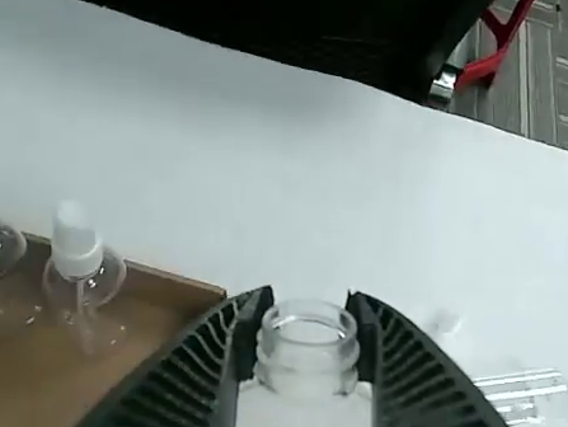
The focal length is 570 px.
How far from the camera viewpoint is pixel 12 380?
14.25 inches

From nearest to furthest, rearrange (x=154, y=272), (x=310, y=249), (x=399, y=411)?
(x=399, y=411)
(x=154, y=272)
(x=310, y=249)

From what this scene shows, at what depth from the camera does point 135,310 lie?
1.270 ft

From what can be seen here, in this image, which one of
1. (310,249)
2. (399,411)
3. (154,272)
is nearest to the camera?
(399,411)

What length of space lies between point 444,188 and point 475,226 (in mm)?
43

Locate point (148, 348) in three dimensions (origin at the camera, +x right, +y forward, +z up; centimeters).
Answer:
(-8.7, 37.7, -8.7)

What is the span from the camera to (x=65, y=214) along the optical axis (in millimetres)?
262

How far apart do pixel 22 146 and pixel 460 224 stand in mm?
349

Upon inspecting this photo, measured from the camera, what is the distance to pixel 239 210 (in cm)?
44.8

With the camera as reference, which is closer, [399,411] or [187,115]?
[399,411]

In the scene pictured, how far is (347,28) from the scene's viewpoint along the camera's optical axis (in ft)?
1.917

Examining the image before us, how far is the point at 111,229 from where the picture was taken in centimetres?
42.7

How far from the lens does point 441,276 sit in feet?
1.442

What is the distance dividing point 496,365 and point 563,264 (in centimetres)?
11.7

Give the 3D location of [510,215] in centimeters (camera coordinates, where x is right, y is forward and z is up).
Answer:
(19.4, 47.9, -0.2)

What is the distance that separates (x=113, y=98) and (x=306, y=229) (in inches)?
7.66

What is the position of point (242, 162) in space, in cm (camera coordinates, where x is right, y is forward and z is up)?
(-3.4, 47.2, 4.2)

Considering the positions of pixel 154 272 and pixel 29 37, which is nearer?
pixel 154 272

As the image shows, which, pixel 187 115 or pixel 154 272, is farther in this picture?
pixel 187 115

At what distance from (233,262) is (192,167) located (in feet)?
0.296

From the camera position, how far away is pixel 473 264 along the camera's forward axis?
44.8cm

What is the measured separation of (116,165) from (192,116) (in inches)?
3.04

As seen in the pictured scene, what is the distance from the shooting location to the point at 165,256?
1.377ft
